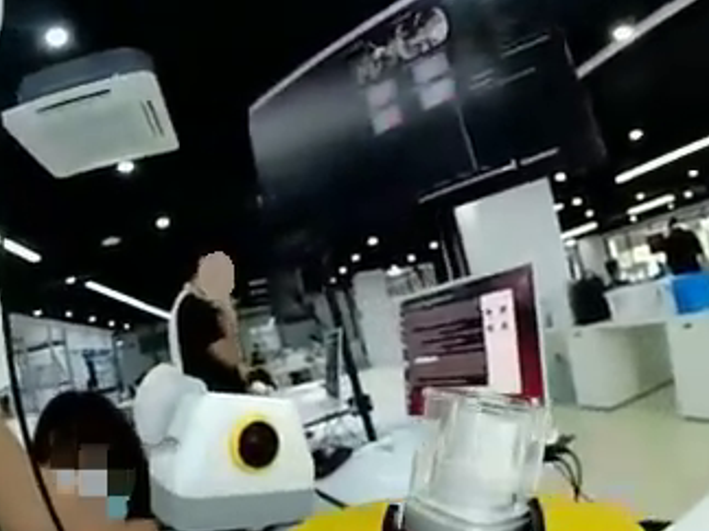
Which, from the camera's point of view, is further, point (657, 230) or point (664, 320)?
point (657, 230)

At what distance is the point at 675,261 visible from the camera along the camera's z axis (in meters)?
3.608

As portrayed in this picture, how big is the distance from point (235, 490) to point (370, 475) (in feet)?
1.592

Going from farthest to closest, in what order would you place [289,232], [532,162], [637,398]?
[637,398]
[289,232]
[532,162]

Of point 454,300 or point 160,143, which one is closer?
point 454,300

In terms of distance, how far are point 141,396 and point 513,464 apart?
0.181 meters

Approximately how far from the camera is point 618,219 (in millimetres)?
4609

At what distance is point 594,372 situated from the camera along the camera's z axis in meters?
3.367

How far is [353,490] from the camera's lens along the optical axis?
22.87 inches

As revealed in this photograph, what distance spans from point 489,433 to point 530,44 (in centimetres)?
56.6

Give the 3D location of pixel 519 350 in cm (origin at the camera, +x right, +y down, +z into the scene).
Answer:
(22.2, 11.6, 59.3)

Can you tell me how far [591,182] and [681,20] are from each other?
102.86 inches

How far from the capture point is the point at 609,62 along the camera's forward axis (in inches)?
118.86

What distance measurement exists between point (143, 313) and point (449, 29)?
5.491 metres

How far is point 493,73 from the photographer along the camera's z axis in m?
0.555

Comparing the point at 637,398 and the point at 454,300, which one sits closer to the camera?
the point at 454,300

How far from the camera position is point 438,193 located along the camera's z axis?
62.9cm

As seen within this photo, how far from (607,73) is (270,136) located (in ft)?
11.339

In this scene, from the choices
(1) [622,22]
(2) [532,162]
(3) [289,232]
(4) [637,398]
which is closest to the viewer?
(2) [532,162]

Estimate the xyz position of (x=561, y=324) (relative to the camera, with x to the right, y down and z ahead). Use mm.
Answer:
(1953, 555, 4064)

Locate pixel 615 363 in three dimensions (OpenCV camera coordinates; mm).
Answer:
(2112, 799, 3283)

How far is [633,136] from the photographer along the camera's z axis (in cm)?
426.6

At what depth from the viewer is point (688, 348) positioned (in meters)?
2.344
